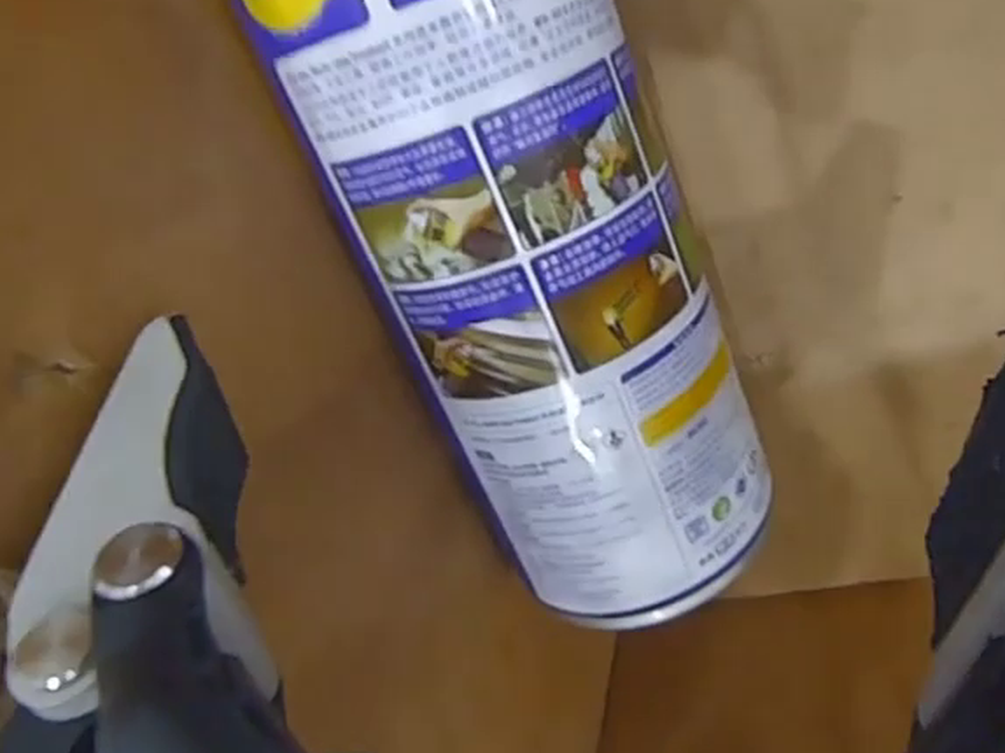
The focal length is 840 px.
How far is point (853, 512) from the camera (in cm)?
24.0
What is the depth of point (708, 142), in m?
0.194
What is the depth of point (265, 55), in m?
0.148
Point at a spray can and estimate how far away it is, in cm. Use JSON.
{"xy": [487, 139], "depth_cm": 13.7}
